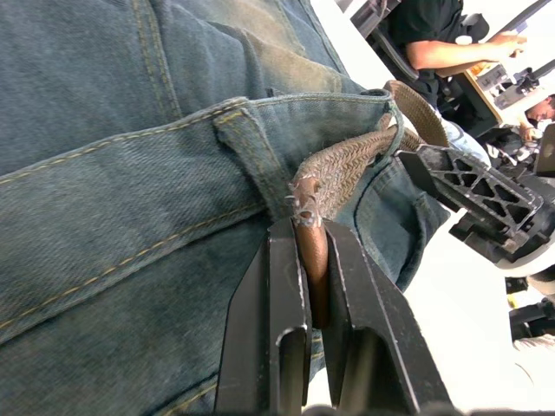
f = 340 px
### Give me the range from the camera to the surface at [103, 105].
14.0cm.

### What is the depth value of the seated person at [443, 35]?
122.7cm.

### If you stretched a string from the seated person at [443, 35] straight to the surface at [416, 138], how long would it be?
126.0cm.

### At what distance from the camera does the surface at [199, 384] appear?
10.4cm.

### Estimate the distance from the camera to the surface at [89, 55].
14.7cm.

